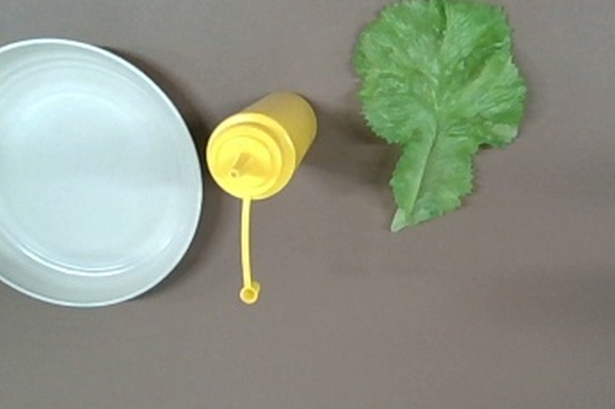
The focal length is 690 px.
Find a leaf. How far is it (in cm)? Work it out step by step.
Location: (441, 79)
Endpoints: (368, 123), (525, 84)
Span in the image = √((525 - 368)² + (123 - 84)²) = 162 px
True span ≈ 11.0 cm
Depth = focal length · true span / span in the image = 690 · 11.0 / 162 = 46.9 cm
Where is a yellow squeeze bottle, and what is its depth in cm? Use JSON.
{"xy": [255, 152], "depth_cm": 35.7}
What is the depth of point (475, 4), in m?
0.47
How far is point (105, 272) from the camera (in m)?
0.53
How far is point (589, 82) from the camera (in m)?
0.49
